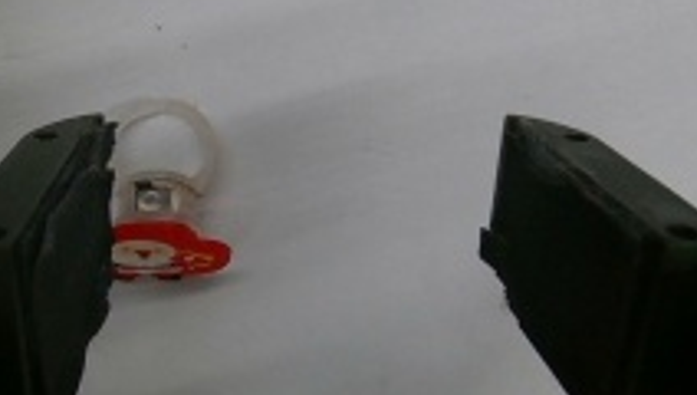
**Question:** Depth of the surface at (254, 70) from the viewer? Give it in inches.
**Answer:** Close to 5.3 in.

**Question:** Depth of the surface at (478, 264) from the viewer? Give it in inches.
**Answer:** Close to 5.6 in.

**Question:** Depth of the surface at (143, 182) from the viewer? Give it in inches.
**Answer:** Close to 5.0 in.

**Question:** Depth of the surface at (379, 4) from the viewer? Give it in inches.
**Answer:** Close to 5.5 in.

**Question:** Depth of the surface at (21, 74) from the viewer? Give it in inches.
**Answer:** Close to 5.0 in.

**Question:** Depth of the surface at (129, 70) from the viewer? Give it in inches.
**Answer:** Close to 5.1 in.

